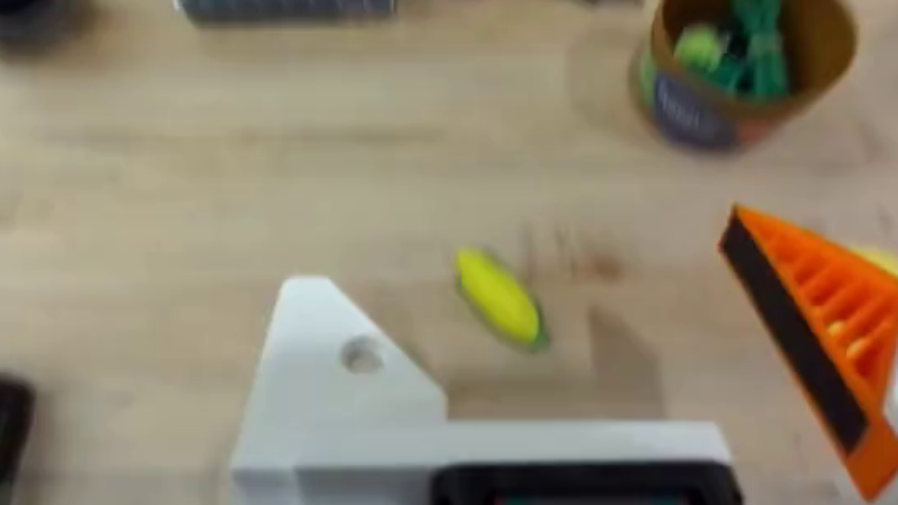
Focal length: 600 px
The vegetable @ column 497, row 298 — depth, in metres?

0.441

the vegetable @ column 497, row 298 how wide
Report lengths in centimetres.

4.1

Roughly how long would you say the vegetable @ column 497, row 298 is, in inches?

3.8

